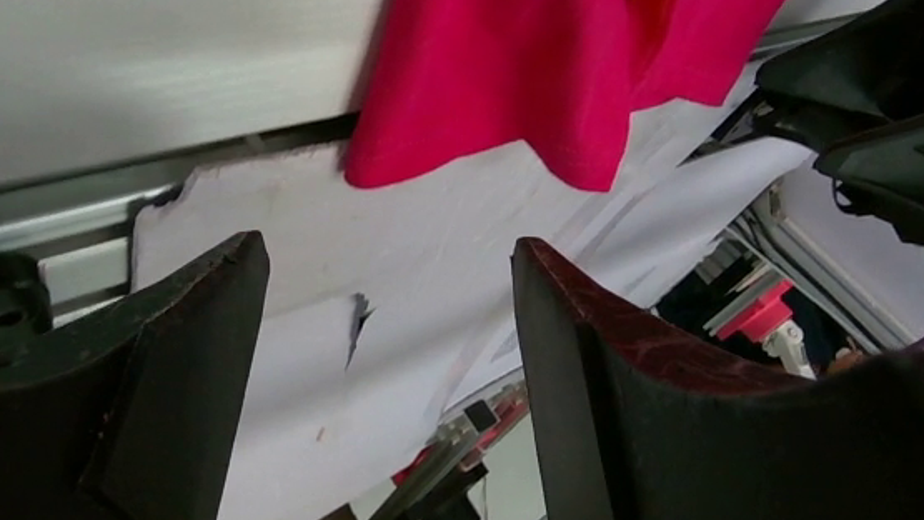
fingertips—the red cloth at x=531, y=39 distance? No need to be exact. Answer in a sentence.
The red cloth at x=531, y=39 is 8 centimeters away.
